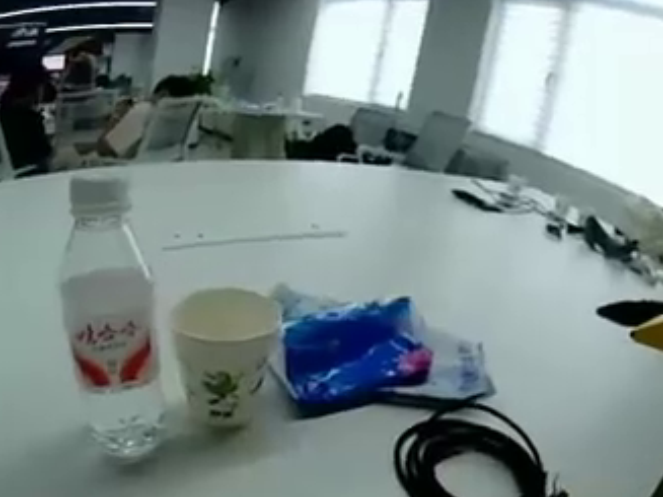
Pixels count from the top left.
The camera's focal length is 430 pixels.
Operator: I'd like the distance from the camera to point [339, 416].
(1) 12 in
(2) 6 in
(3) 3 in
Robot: (1)
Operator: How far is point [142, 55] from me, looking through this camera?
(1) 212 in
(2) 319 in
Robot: (1)
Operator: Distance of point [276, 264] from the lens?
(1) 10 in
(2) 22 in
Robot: (2)
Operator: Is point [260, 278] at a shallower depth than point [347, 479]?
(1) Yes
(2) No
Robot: (2)
